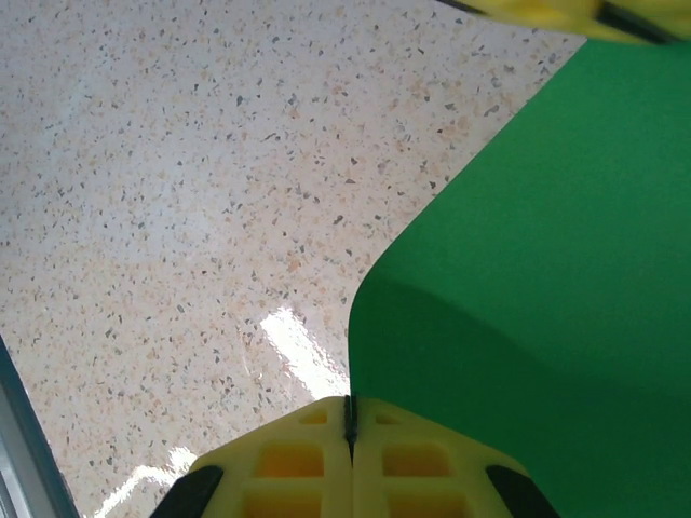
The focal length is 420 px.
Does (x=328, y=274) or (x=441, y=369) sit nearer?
(x=441, y=369)

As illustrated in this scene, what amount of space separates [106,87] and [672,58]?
241 millimetres

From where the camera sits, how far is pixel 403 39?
0.491ft

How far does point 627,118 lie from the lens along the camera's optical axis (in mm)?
94

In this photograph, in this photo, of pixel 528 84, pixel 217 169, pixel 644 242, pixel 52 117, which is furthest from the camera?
pixel 52 117

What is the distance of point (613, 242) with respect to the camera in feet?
0.304

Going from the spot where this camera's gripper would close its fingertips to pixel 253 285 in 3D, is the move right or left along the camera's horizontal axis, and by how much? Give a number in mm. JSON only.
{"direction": "left", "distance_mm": 39}

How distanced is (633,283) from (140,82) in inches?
8.81

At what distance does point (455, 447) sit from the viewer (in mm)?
68

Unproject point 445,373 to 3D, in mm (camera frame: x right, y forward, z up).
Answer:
(25, 106, -28)

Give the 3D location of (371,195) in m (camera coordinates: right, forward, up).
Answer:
(0.009, 0.149, 0.024)

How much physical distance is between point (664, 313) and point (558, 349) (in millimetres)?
22

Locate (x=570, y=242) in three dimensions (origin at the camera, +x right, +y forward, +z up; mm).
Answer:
(51, 96, 5)

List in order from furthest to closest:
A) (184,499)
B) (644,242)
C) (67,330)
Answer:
(67,330) > (644,242) > (184,499)

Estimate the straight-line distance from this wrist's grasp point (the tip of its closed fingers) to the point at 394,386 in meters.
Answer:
0.021

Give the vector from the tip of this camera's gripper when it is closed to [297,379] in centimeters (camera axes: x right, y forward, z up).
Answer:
(-2.0, 6.2, -0.8)

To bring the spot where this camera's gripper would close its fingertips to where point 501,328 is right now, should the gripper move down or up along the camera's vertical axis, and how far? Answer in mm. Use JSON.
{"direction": "up", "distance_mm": 19}

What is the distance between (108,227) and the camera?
0.209 meters

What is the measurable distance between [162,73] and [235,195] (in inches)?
3.20

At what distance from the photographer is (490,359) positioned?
102 mm

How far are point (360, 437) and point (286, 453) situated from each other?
1.3 centimetres

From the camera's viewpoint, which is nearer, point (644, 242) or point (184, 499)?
point (184, 499)

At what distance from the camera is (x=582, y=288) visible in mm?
94

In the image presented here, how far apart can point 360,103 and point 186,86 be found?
0.092 metres

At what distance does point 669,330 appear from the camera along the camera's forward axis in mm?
89

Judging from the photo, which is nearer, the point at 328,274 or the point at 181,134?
the point at 328,274

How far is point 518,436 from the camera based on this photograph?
0.098m
